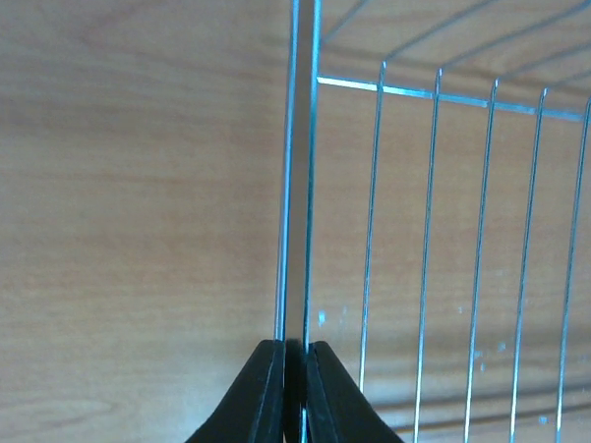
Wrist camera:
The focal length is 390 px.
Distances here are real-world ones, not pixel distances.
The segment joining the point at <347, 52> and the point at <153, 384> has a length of 189 millimetres.
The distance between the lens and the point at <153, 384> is 178 millimetres.
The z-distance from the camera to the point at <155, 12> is 173 millimetres.
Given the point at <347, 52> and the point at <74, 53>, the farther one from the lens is the point at <347, 52>.
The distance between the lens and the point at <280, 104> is 190 millimetres.
